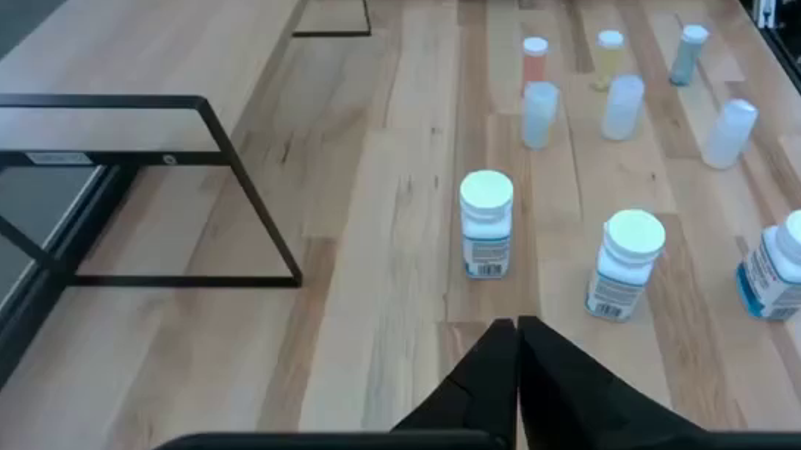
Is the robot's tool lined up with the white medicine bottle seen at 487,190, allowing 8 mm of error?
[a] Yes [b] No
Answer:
[b] No
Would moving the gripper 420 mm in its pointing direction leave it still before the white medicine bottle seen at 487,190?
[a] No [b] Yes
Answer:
[a] No
